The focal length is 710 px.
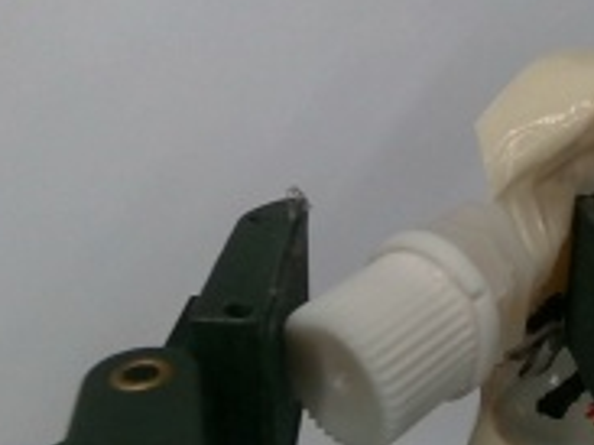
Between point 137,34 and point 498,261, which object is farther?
point 137,34

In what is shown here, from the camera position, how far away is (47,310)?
0.866ft

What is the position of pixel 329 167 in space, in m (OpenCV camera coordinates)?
(0.013, -0.021, 0.274)

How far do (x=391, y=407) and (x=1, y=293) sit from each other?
0.228 meters

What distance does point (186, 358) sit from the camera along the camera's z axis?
0.073 m

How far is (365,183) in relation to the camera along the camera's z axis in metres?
0.266

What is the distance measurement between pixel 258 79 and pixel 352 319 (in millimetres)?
243

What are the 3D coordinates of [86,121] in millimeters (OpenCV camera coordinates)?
(-90, -43, 313)

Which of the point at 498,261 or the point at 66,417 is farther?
the point at 66,417

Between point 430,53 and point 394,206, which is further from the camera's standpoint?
point 430,53

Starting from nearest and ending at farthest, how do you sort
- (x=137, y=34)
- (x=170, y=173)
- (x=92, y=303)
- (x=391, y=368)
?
(x=391, y=368)
(x=92, y=303)
(x=170, y=173)
(x=137, y=34)

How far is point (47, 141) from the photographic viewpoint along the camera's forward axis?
311 millimetres

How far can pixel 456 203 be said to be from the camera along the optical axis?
253 millimetres

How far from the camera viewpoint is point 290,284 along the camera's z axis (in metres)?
0.089

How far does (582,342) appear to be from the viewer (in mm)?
89

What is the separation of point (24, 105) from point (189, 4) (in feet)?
0.293

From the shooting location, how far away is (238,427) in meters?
0.078

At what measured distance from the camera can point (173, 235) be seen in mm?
271

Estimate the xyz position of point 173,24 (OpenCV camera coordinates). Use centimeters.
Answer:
(-5.7, -9.4, 33.9)

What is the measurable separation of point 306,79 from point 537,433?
0.686 feet

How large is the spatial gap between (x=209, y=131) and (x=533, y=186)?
0.226m

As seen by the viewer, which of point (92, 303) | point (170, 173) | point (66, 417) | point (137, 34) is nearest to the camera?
point (66, 417)

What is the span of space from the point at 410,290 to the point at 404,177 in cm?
19.0
